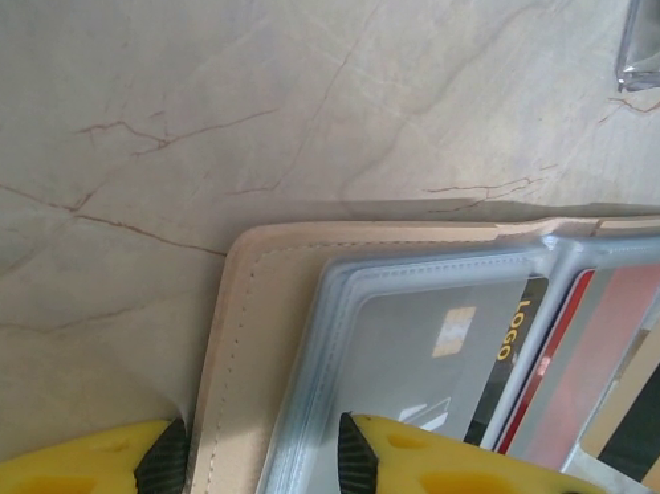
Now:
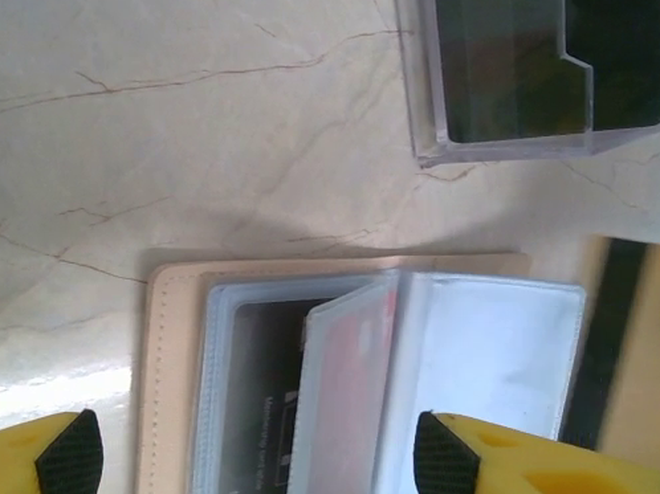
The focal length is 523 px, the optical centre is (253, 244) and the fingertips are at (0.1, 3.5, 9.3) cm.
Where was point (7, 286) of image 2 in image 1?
out of view
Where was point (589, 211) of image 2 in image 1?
out of view
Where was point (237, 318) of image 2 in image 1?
[362, 316]
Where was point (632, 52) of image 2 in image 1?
out of view
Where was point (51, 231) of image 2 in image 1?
[62, 160]
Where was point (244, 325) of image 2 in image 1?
[370, 324]
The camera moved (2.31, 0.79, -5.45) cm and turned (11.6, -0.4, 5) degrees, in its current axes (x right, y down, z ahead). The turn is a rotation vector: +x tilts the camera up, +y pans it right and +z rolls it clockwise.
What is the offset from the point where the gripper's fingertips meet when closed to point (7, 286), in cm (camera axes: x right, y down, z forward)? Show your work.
Match in image 1: out of view, so can't triangulate
Depth by eye: about 11.5 cm
Right of the camera = (x - centre x) * depth / focal length = (7 - 253) * 11.5 / 523 = -5.4 cm
Down from the camera = (y - centre y) * depth / focal length = (286 - 244) * 11.5 / 523 = 0.9 cm
From the fingertips = (right, down, depth) - fingertips = (-5.4, 0.9, 11.5) - (0.1, 3.5, 9.3) = (-5.5, -2.6, 2.2) cm
Is that point where the fingertips would close? no
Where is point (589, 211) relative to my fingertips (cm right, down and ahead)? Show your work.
Match in image 1: out of view, so can't triangulate
Depth by eye: about 23.1 cm
Right of the camera: about 15.0 cm
Down from the camera: about -1.5 cm
From the fingertips = (right, down, depth) - fingertips = (15.0, -1.5, 23.1) - (0.1, 3.5, 9.3) = (14.9, -5.0, 13.8) cm
Is that point where the fingertips would close? no
